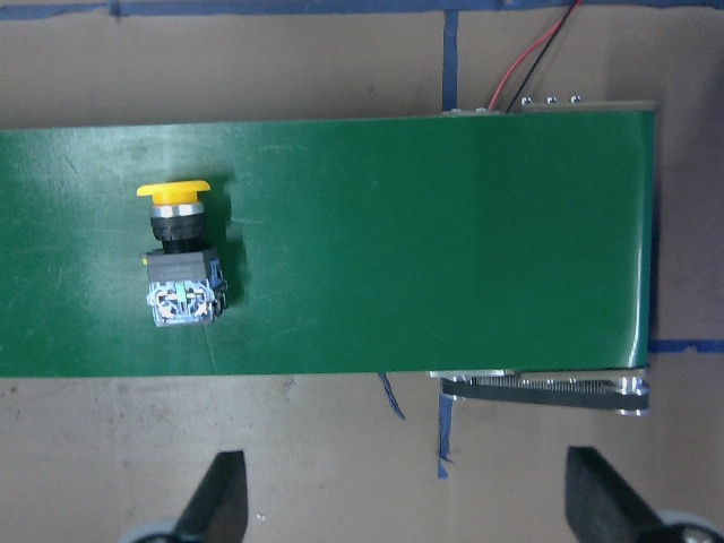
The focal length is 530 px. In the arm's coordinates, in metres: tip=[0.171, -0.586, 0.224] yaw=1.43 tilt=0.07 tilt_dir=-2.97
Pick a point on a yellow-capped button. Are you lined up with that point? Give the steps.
Yellow-capped button: pixel (177, 192)
Going straight down, the gripper lands at: (391, 355)
Error right in the image ≈ -0.119 m
Error up in the image ≈ 0.100 m
Image right, in the arm's axes = (cos(yaw), sin(yaw)) = (cos(1.43), sin(1.43)) = (0.140, 0.990)
Image up, in the arm's axes = (-sin(yaw), cos(yaw)) = (-0.990, 0.140)
Move = error right × image right + error up × image up = -0.119 × (0.140, 0.990) + 0.100 × (-0.990, 0.140) = (-0.116, -0.104) m
New position = tip + move = (0.171, -0.586) + (-0.116, -0.104) = (0.055, -0.690) m
Length of the move = √((-0.116)² + (-0.104)²) = 0.156 m
Lined up (within 0.02 m)? 0.156 ≥ 0.02, so no
